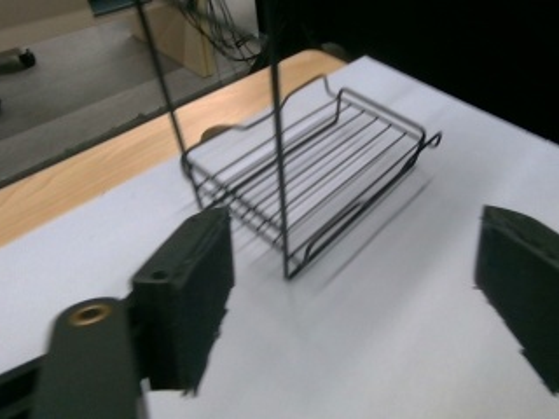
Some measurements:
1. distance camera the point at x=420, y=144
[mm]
380
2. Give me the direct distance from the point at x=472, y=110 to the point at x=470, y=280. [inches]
10.2
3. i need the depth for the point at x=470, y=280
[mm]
297
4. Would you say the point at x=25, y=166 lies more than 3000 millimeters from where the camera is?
no
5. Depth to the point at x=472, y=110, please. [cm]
45.9
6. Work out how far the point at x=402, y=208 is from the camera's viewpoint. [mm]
351
